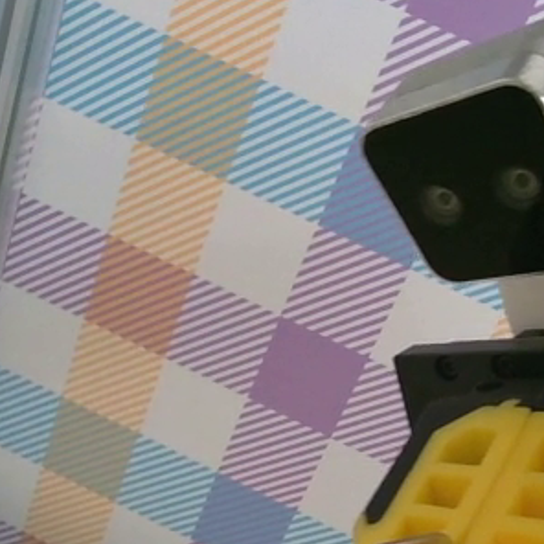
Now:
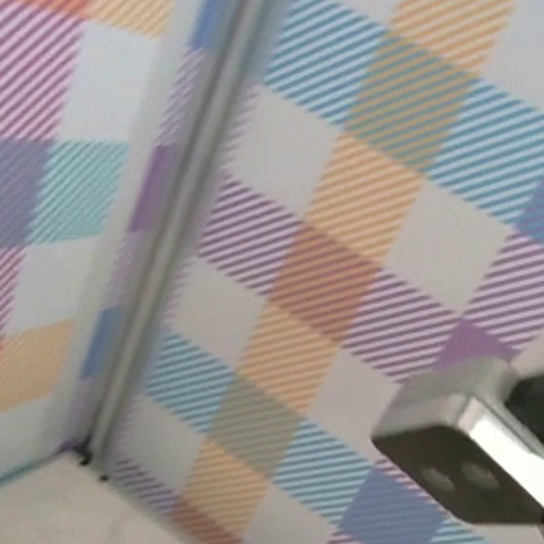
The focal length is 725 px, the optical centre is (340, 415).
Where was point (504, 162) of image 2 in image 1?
[299, 161]
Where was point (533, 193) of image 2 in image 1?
[332, 189]
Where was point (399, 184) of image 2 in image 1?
[201, 190]
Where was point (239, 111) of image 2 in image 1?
[25, 126]
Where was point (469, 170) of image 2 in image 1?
[267, 171]
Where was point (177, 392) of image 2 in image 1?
[3, 424]
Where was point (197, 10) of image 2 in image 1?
out of view
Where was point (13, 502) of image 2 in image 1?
out of view
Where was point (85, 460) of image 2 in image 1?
out of view
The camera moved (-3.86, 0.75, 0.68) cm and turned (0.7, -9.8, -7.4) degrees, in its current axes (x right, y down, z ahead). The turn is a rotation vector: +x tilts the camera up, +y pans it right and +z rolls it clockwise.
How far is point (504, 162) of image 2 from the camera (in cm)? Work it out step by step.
Same point in image 1: (299, 161)
Lens distortion: small
With the camera's turn undone = (299, 161) rotated by (-0.7, 9.8, 7.4) degrees = (456, 174)
Parallax in x = 456 - 504 = -48 px
Pixels from centre = 456 - 340 = 116 px
Depth = (focal length · move right - pixels from centre · move ahead) / parallax = (725 · (-3.86) - 116 · 0.68) / (-48) = (-2798.5 - 78.88) / (-48) = -2877.38 / (-48) = 59.9 cm
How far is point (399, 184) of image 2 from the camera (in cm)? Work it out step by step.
Same point in image 1: (201, 190)
Lens distortion: small
With the camera's turn undone = (201, 190) rotated by (-0.7, 9.8, 7.4) degrees = (355, 195)
Parallax in x = 355 - 399 = -44 px
Pixels from centre = 355 - 340 = 15 px
Depth = (focal length · move right - pixels from centre · move ahead) / parallax = (725 · (-3.86) - 15 · 0.68) / (-44) = (-2798.5 - 10.2) / (-44) = -2808.7 / (-44) = 63.8 cm
